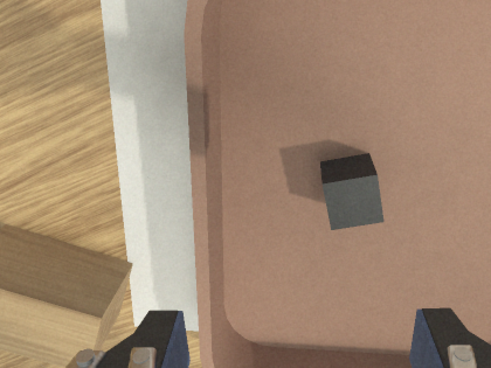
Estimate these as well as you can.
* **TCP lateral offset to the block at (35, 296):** 15.6cm left.
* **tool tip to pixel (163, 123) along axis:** 15.3cm.
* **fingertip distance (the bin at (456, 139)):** 17.6cm.
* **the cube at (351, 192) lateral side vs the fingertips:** Right.
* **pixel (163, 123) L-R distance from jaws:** 8.2cm left.
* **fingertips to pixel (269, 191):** 15.1cm.
